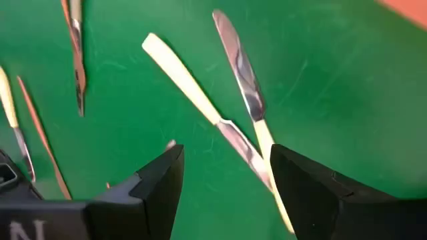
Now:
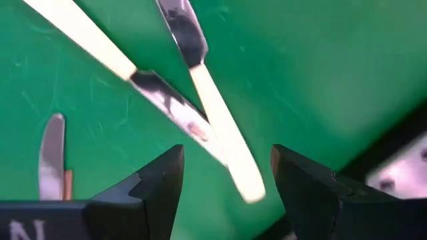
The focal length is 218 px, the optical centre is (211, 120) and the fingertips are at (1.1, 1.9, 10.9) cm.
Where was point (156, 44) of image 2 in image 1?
[236, 104]
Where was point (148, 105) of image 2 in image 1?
[226, 141]
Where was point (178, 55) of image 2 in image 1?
[248, 112]
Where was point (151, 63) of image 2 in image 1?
[231, 115]
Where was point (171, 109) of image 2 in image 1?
[241, 146]
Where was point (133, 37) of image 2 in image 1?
[223, 99]
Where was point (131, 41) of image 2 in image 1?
[221, 101]
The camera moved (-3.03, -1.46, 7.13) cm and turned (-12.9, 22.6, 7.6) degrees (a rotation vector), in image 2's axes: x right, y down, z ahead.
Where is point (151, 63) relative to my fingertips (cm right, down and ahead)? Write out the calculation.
Same point in image 1: (231, 115)
Lens distortion: small, but the shift is too small to rely on once the turn is undone
Depth ≈ 13.4 cm
Right of the camera = (x - centre x) * depth / focal length = (151 - 211) * 13.4 / 218 = -3.7 cm
Down from the camera = (y - centre y) * depth / focal length = (63 - 120) * 13.4 / 218 = -3.5 cm
Offset = (right, down, depth) - fingertips = (-3.7, -3.5, 13.4) - (1.1, 1.9, 10.9) = (-4.8, -5.4, 2.5) cm
Between the fingers? no
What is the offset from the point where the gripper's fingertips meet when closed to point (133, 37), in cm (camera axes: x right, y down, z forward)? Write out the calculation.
Same point in image 1: (223, 99)
Lens distortion: small, but the shift is too small to rely on once the turn is undone
Depth ≈ 12.7 cm
Right of the camera = (x - centre x) * depth / focal length = (133 - 211) * 12.7 / 218 = -4.5 cm
Down from the camera = (y - centre y) * depth / focal length = (37 - 120) * 12.7 / 218 = -4.8 cm
Offset = (right, down, depth) - fingertips = (-4.5, -4.8, 12.7) - (1.1, 1.9, 10.9) = (-5.6, -6.7, 1.8) cm
Between the fingers? no
